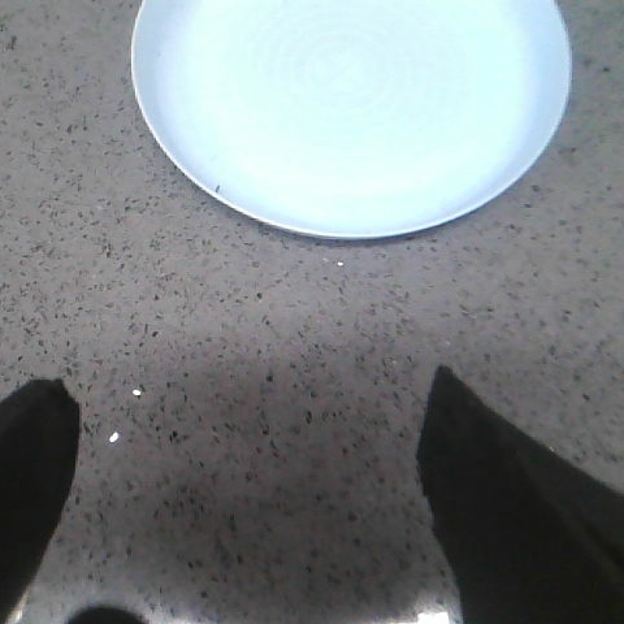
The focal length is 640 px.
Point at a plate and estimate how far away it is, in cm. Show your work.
Location: (350, 117)
Opposite edges: (146, 119), (559, 119)
Apparent span = 559 − 146 = 413 px
Physical span ≈ 16.6 cm
Depth = focal length × physical span ÷ apparent span = 640 × 16.6 ÷ 413 = 25.7 cm
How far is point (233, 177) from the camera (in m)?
0.270
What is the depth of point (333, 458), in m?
0.228
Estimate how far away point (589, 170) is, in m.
0.268
